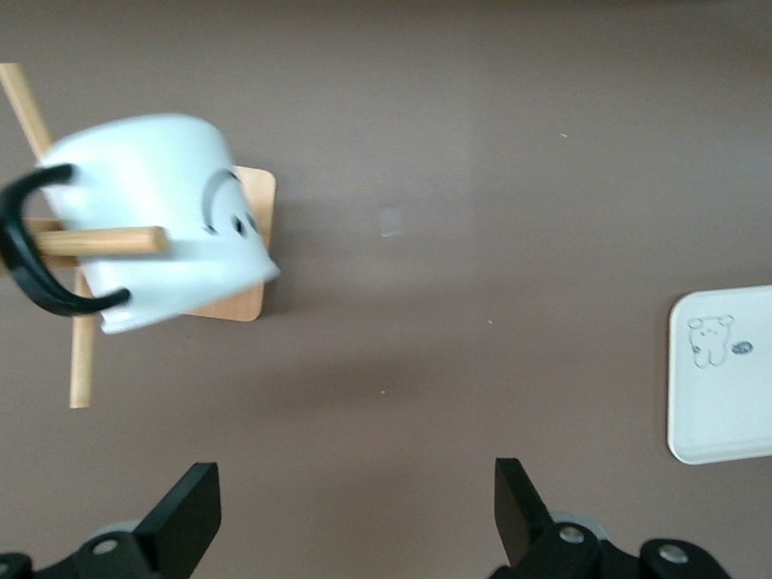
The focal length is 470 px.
To face the cup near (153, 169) head-on, the hand should translate 3.8 inches to the left and 4.5 inches up.
Measured from the fingertips, the black loop handle is 6.0 inches away.
The fingertips would draw level with the cup after a forward move of 2.2 inches.
